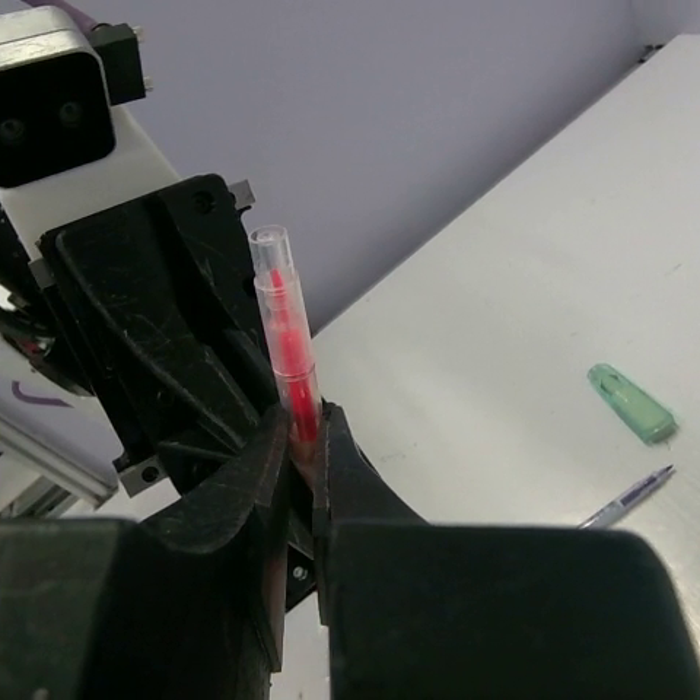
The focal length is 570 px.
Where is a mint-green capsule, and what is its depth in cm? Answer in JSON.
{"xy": [645, 416], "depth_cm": 42.8}
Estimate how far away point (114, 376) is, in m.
0.194
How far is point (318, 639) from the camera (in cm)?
3.0
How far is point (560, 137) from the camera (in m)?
0.757
